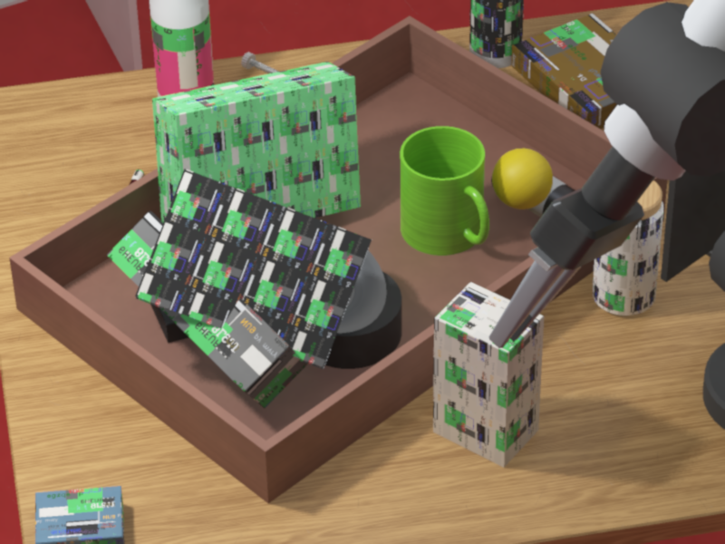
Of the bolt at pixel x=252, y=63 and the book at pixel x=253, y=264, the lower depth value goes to the book.
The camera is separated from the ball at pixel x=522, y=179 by two hundred seventy-two centimetres.
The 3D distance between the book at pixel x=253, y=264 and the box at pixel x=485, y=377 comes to twenty-seven centimetres.
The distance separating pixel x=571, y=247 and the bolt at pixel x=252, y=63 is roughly ninety-one centimetres.
